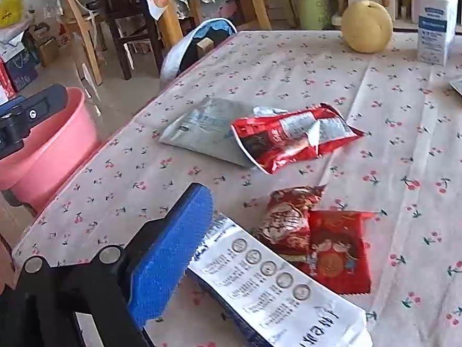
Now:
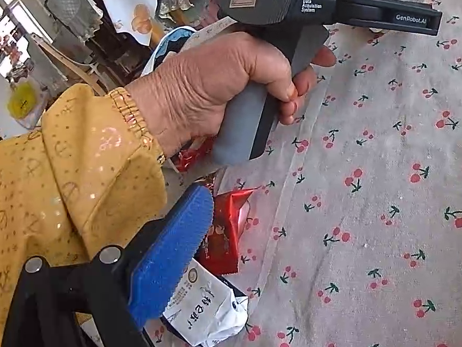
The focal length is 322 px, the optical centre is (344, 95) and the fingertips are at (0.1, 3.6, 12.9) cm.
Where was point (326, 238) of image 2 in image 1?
[450, 269]
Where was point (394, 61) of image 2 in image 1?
out of view
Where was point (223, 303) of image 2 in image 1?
[353, 325]
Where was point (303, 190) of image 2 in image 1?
[421, 225]
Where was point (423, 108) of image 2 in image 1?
out of view
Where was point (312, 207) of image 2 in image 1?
[433, 241]
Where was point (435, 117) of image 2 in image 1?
out of view
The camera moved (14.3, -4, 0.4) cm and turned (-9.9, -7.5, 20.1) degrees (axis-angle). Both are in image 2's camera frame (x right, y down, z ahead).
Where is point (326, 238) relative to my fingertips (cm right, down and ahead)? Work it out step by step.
Same point in image 1: (450, 269)
Lens distortion: too large to triangulate
Estimated depth ≈ 19.3 cm
Right of the camera ≈ -1.2 cm
Down from the camera ≈ 9.2 cm
Offset = (right, down, depth) − fingertips = (-1.2, 9.2, 19.3) − (0.1, 3.6, 12.9) = (-1.3, 5.6, 6.4) cm
Would closing now pinch that exact spot? no
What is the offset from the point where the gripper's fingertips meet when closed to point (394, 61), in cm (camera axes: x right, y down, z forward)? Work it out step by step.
Same point in image 1: out of view, so can't triangulate
Estimated depth ≈ 27.9 cm
Right of the camera = (x − centre x) × depth ÷ focal length = (394 − 344) × 27.9 ÷ 322 = 4.3 cm
Down from the camera = (y − centre y) × depth ÷ focal length = (61 − 95) × 27.9 ÷ 322 = -2.9 cm
Offset = (right, down, depth) − fingertips = (4.3, -2.9, 27.9) − (0.1, 3.6, 12.9) = (4.2, -6.5, 15.0) cm
Would closing now pinch that exact spot? no
